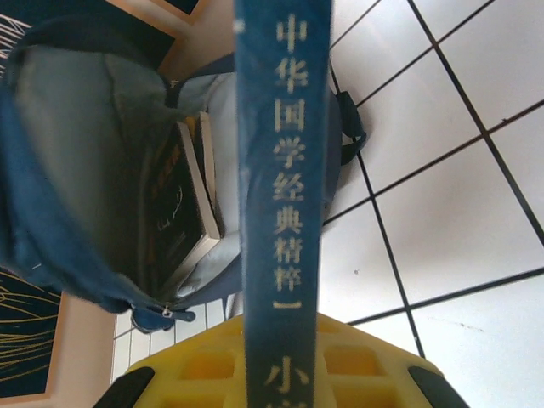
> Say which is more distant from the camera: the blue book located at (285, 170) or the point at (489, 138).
The point at (489, 138)
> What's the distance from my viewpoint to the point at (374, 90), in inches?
About 13.0 in
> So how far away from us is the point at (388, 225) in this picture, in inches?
About 11.3 in
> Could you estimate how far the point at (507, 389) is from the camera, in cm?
About 20.1 cm
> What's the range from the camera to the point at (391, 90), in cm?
About 31.4 cm
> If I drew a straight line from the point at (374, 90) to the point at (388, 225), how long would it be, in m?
About 0.137 m
